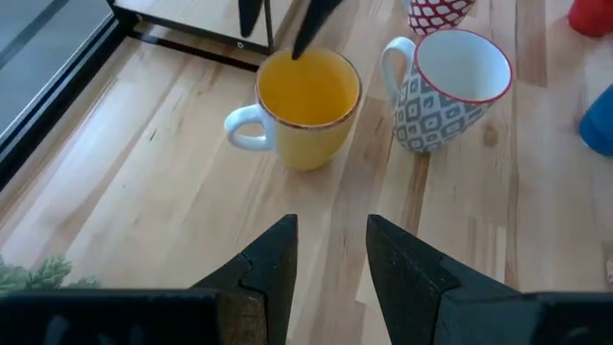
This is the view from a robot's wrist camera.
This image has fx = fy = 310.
Q1. If the robot turned its wrist camera as little as possible so that the grey-and-white patterned mug ended up dead centre, would it turn right or left?
a) right
b) left
A1. a) right

Q2. Where should a robot be, right or left of the grey-and-white patterned mug, to pull it away from the side edge of the picture it's nearest?
a) left
b) right
A2. a) left

Q3. Seen from the wrist camera, if a straight sideways move brings the gripper against the handle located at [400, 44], which side of the handle, right or left, stays untouched?
a) right
b) left
A3. a) right

